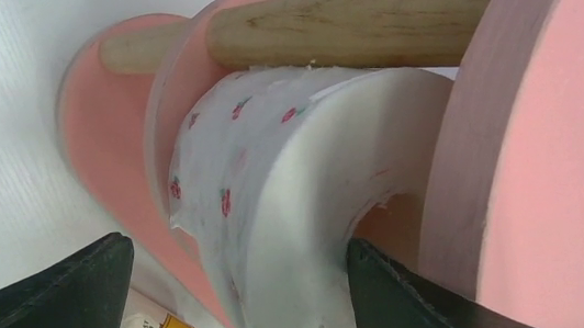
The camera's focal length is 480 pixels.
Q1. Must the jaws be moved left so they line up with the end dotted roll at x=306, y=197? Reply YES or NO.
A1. NO

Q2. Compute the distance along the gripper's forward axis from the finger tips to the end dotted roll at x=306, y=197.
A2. 0.6 cm

